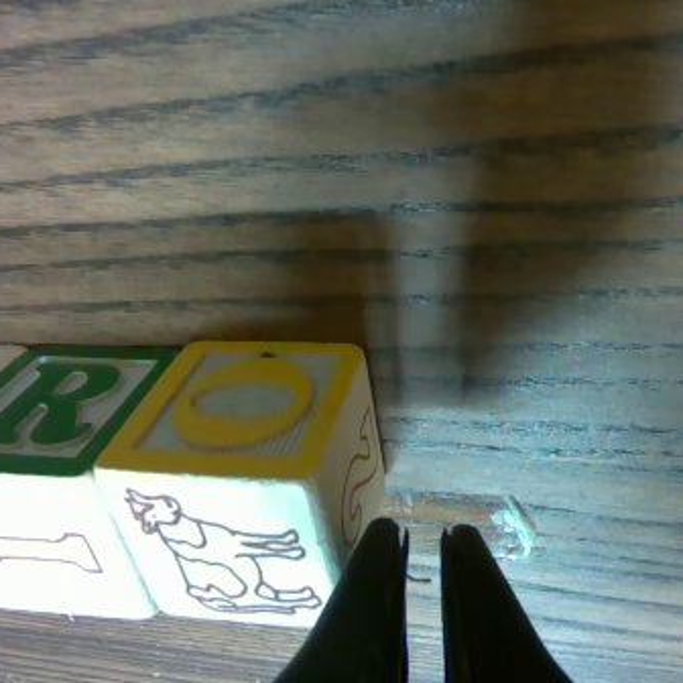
Scanning the photo from its right edge to its left, does the centre come after or before the brown animal drawing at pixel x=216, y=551?
before

If each half of the frame held a separate inventory, which half's inventory, left or right, would be missing the brown animal drawing?
right

